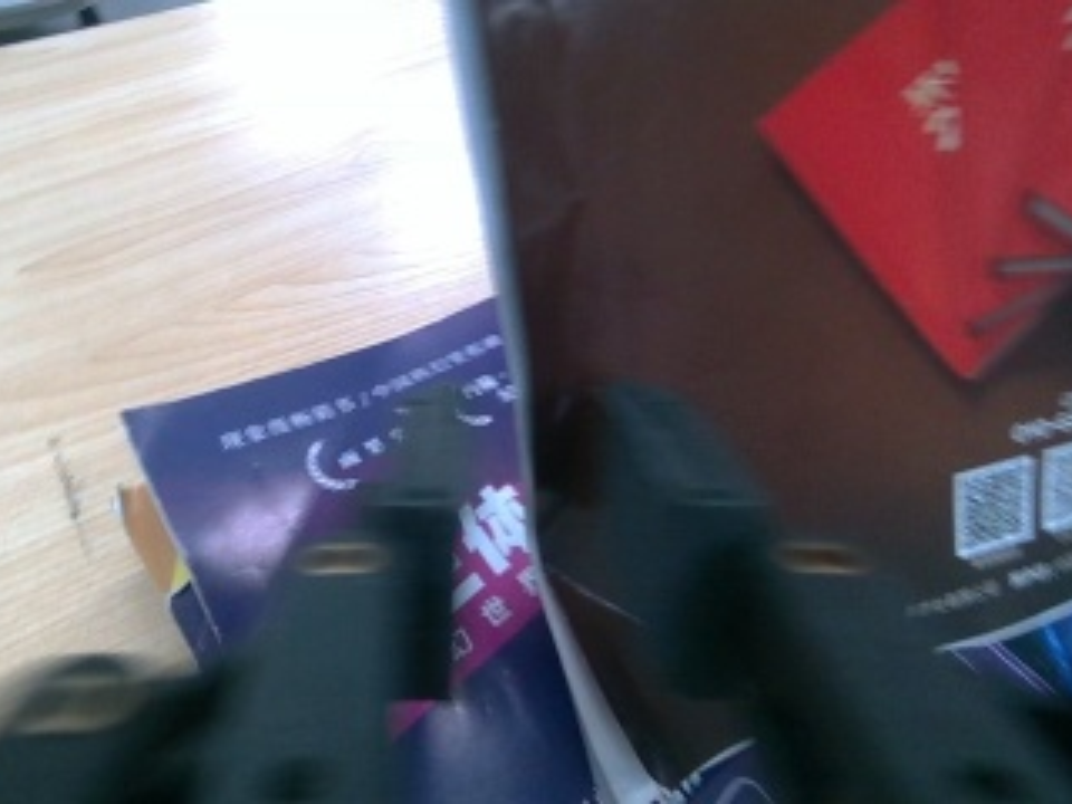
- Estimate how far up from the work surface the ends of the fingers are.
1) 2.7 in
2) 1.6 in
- 1
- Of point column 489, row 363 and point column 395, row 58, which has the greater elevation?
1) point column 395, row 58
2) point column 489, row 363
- 2
